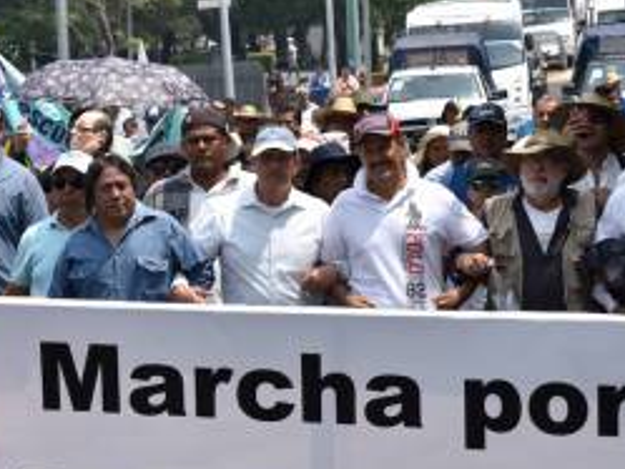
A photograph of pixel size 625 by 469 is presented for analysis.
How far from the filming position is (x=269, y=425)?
371 inches

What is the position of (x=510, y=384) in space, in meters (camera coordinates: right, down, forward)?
(0.62, 0.47, 9.16)

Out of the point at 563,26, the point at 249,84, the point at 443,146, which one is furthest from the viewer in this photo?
the point at 563,26

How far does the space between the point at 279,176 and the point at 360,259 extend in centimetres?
46

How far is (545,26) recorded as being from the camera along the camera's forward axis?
74.9 metres

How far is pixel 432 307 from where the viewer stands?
35.6 feet

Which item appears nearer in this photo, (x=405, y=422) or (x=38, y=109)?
(x=405, y=422)

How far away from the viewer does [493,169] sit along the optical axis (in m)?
14.5

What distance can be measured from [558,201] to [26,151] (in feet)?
30.1

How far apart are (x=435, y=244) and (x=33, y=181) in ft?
7.92

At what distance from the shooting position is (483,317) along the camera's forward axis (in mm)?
9173

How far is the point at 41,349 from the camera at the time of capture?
9596 mm

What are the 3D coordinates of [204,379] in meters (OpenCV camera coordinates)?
(-0.35, 0.47, 9.46)

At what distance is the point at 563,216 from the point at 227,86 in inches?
1621

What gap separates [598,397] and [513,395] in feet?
0.89

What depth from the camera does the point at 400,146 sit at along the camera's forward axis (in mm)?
11019

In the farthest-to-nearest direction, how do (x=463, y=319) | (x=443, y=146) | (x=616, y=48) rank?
(x=616, y=48) → (x=443, y=146) → (x=463, y=319)

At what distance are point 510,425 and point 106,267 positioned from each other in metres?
2.06

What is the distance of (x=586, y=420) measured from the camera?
29.9ft

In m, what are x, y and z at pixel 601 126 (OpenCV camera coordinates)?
(1.24, -0.46, 12.58)

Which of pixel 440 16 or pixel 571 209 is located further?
pixel 440 16

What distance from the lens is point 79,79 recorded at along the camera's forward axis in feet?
85.0

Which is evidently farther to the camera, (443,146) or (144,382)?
(443,146)
